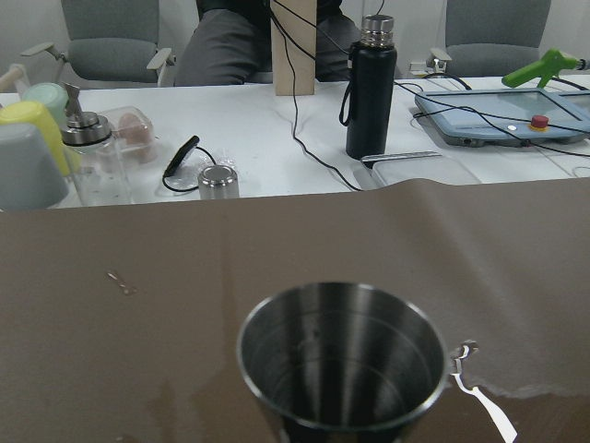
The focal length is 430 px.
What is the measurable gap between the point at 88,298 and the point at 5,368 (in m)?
0.073

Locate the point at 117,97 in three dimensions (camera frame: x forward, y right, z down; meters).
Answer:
(1.001, -0.416, -0.296)

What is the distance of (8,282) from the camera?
14.04 inches

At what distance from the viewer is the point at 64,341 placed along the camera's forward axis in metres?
0.309

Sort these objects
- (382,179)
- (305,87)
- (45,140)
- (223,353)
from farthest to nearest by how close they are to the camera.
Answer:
(305,87)
(382,179)
(45,140)
(223,353)

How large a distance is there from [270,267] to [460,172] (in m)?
0.408

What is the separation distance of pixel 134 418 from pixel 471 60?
2.023 meters

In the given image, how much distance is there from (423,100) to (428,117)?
0.176 ft

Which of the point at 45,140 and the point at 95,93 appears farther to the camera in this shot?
the point at 95,93

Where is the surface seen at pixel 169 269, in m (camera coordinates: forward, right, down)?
(0.372, -0.110, 0.039)

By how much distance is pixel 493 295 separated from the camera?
0.349 metres

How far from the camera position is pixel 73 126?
458 mm

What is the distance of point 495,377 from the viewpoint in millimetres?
288

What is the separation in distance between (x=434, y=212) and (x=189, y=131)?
56.9 centimetres

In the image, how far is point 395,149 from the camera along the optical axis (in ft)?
2.598

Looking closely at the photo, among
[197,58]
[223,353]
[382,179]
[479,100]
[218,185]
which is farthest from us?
[197,58]

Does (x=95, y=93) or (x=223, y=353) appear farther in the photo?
(x=95, y=93)

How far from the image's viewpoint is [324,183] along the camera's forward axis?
692 millimetres

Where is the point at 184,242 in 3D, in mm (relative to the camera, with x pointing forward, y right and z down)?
(401, -104, 17)

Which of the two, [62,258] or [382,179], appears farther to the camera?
[382,179]

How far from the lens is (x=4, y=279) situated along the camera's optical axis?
0.360 metres

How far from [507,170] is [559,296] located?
1.420 feet

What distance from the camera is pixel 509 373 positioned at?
29.1 centimetres
